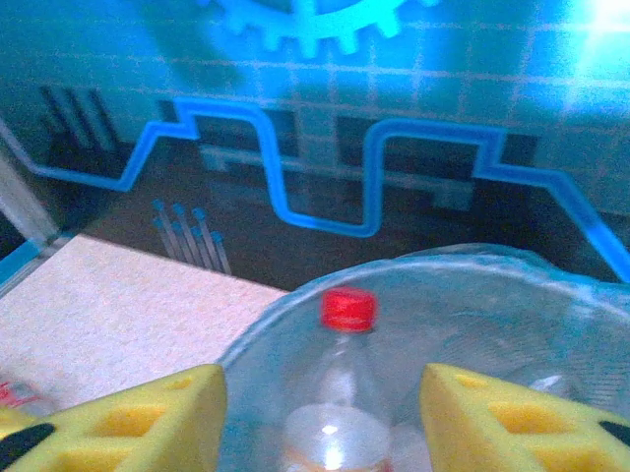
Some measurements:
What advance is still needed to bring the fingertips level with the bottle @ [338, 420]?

It's 7.0 cm.

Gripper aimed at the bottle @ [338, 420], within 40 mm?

no

